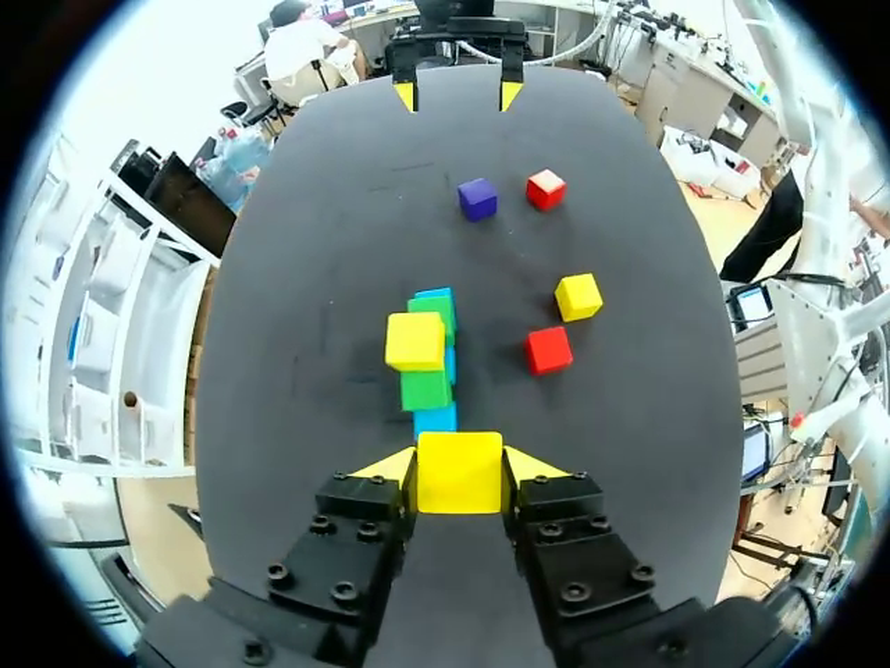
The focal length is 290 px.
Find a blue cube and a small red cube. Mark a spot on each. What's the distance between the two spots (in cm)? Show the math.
Blue cube: at (434, 418), depth ≈ 21.5 cm
Small red cube: at (548, 348), depth ≈ 22.6 cm
Offset in the image plane ≈ 10.4 cm
Depth offset = 22.6 − 21.5 = 1.1 cm
Straight-line distance = √(offset in the image plane² + depth offset²) = √(10.4² + 1.1²) = 10.5 cm
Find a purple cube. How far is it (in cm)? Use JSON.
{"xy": [477, 194], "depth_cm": 27.2}
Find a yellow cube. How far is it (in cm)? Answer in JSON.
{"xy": [459, 462], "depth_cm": 10.1}
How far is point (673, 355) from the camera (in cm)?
24.2
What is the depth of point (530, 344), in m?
0.230
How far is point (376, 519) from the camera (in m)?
0.068
